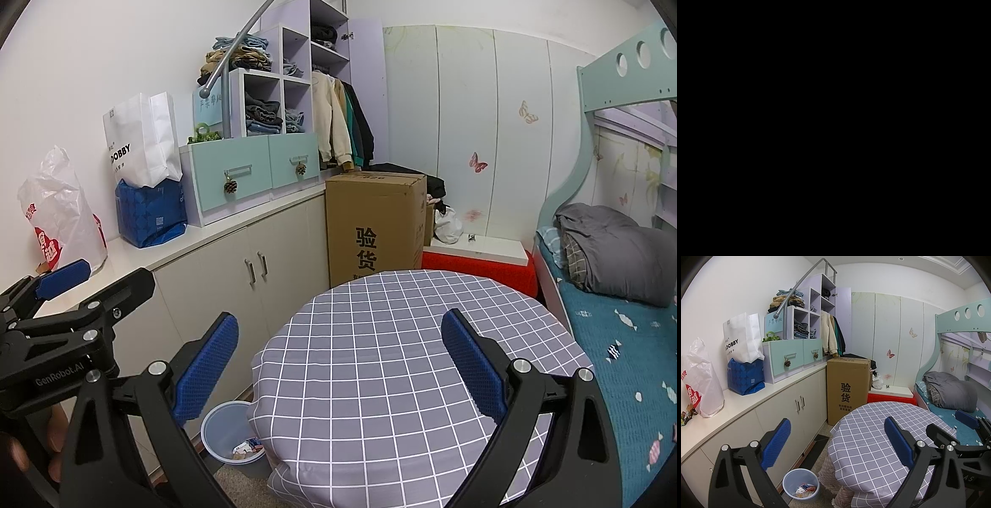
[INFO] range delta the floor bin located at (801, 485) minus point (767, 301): -0.117 metres
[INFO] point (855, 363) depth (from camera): 1.134 metres
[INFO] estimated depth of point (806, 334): 1.031 metres
